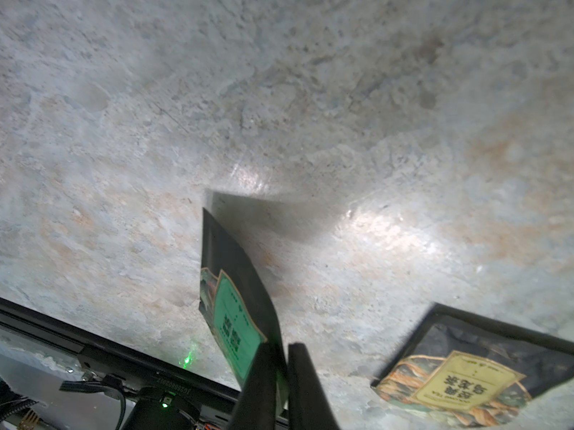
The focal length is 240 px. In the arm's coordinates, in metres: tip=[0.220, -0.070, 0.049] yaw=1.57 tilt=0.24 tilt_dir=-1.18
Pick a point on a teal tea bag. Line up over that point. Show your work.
Teal tea bag: pixel (235, 319)
Spot straight below the gripper: (298, 274)
Gap right in the picture ≈ -0.022 m
Gap up in the picture ≈ 0.003 m
Picture right, in the arm's axes = (cos(yaw), sin(yaw)) = (cos(1.57), sin(1.57)) = (0.001, 1.000)
Picture up, in the arm's axes = (-sin(yaw), cos(yaw)) = (-1.000, 0.001)
Move = gap right × picture right + gap up × picture up = -0.022 × (0.001, 1.000) + 0.003 × (-1.000, 0.001) = (-0.003, -0.022) m
New position = tip + move = (0.220, -0.070) + (-0.003, -0.022) = (0.217, -0.092) m
Length of the move = √((-0.003)² + (-0.022)²) = 0.022 m
Lined up before moving (within 0.02 m)? 0.022 ≥ 0.02, so no
